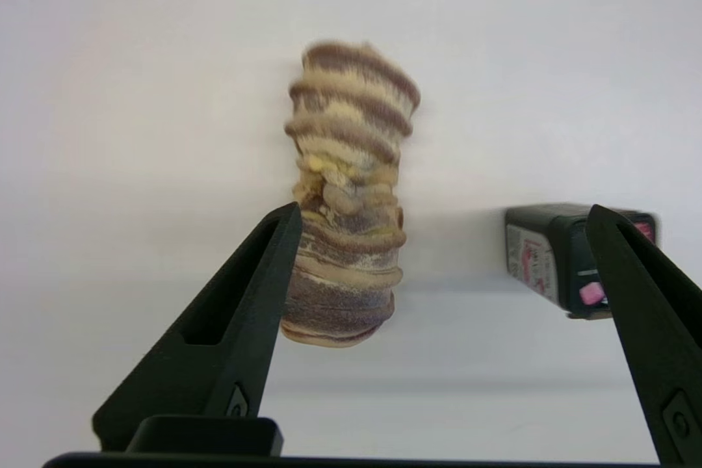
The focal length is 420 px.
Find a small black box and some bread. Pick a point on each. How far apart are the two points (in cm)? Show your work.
Small black box: pixel (550, 262), depth ≈ 20.9 cm
Bread: pixel (354, 95), depth ≈ 21.1 cm
Offset across the image ≈ 12.9 cm
Depth offset = 21.1 − 20.9 = 0.2 cm
Distance = √(offset across the image² + depth offset²) = √(12.9² + 0.2²) = 12.9 cm
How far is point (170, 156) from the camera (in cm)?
25.2
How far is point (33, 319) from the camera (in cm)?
25.0
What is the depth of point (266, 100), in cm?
25.5
